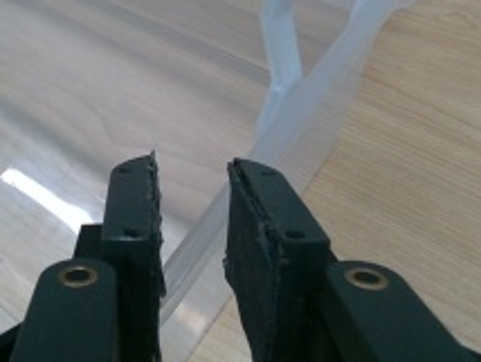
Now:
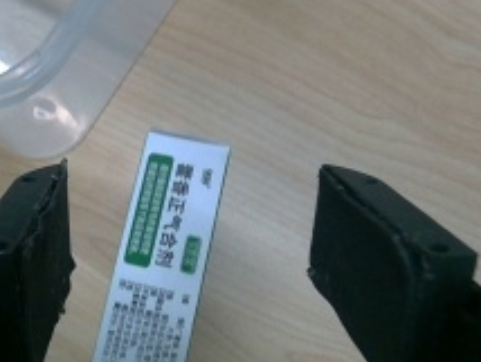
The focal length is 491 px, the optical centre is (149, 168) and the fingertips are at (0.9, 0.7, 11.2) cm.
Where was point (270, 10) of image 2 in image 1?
[424, 216]
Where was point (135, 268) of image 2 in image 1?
out of view
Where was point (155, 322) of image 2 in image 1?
out of view
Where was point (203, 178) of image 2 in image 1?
out of view
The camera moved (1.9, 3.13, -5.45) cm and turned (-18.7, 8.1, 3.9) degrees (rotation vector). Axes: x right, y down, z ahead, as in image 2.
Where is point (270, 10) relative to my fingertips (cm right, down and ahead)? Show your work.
In image 1: (424, 216)
Lens distortion: small
With the camera's turn undone = (424, 216) rotated by (18.7, -8.1, -3.9) degrees = (342, 40)
Shift in x = 342 - 270 = 72 px
Pixels from centre = 342 - 149 = 193 px
Depth = (focal length * move right - pixels from centre * move ahead) / shift = (491 * 1.9 - 193 * (-5.45)) / 72 = (932.9 - (-1051.85)) / 72 = 1984.75 / 72 = 27.6 cm
Right of the camera = (x - centre x) * depth / focal length = (270 - 149) * 27.6 / 491 = 6.8 cm
Down from the camera = (y - centre y) * depth / focal length = (10 - 168) * 27.6 / 491 = -8.9 cm
From the fingertips = (right, down, depth) - fingertips = (6.8, -8.9, 27.6) - (0.9, 0.7, 11.2) = (5.9, -9.6, 16.4) cm
Would closing now pinch that exact spot? no
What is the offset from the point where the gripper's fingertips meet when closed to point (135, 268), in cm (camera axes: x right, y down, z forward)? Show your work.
In image 1: out of view, so can't triangulate
Depth ≈ 15.1 cm
Right of the camera = (x - centre x) * depth / focal length = (135 - 149) * 15.1 / 491 = -0.4 cm
Down from the camera = (y - centre y) * depth / focal length = (268 - 168) * 15.1 / 491 = 3.1 cm
From the fingertips = (right, down, depth) - fingertips = (-0.4, 3.1, 15.1) - (0.9, 0.7, 11.2) = (-1.3, 2.4, 3.9) cm
Would closing now pinch that exact spot? no
